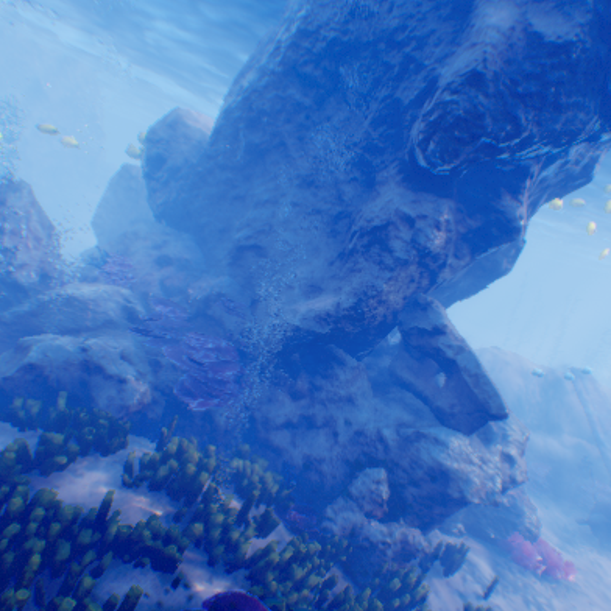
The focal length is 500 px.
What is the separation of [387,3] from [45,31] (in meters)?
33.2

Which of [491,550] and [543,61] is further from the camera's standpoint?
[491,550]

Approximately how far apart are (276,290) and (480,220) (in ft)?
16.5

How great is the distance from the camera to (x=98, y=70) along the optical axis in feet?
146

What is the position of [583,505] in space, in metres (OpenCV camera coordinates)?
(10.48, 7.54, 17.39)

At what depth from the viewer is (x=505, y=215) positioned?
428 inches

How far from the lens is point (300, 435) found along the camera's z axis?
11.2 metres

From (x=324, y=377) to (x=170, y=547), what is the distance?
5659mm

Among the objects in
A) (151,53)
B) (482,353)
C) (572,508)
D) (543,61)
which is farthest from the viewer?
(151,53)

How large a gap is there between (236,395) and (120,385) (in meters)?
2.32

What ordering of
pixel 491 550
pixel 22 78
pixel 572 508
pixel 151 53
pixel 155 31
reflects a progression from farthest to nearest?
pixel 22 78, pixel 151 53, pixel 155 31, pixel 572 508, pixel 491 550

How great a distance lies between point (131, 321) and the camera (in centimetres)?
1330

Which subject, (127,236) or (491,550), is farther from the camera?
(127,236)

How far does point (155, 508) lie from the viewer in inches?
310

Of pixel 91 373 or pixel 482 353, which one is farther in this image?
pixel 482 353

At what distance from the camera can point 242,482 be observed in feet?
30.0

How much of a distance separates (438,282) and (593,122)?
14.9ft

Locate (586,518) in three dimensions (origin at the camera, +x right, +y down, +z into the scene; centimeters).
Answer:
(949, 717, 1554)

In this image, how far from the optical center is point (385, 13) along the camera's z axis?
10.7m

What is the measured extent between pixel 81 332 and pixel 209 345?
328 cm

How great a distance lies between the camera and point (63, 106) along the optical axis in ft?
140

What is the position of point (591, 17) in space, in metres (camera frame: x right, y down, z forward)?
(4.86, -4.83, 8.26)

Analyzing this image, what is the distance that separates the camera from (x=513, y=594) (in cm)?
1049
